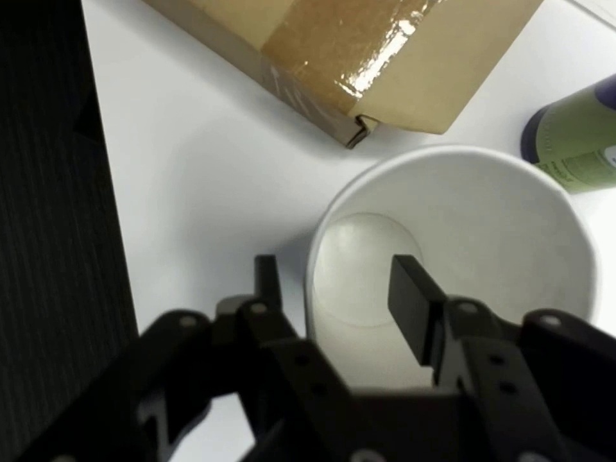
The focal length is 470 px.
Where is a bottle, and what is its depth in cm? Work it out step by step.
Pixel: (595, 138)
Edge pixels: (584, 89), (599, 188)
Size in the image = sqrt((599 - 584)^2 + (188 - 89)^2) = 100 px
Physical size: about 4.8 cm
Depth = focal length * physical size / size in the image = 470 * 4.8 / 100 = 22.6 cm
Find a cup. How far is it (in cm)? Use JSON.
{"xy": [499, 212], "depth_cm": 17.0}
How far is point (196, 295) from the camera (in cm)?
25.8
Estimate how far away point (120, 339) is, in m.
1.00
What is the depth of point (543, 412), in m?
0.08
